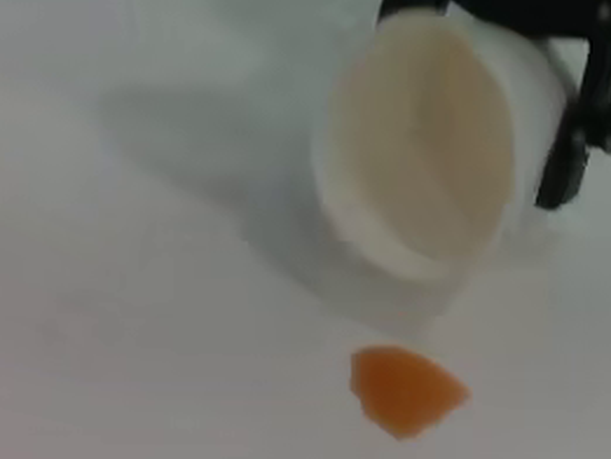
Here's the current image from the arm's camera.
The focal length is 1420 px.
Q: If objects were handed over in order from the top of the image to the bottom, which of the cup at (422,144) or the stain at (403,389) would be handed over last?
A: The stain.
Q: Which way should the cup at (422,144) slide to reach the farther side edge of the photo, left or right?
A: Left.
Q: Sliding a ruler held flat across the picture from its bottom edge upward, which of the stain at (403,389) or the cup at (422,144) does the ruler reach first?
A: The stain.
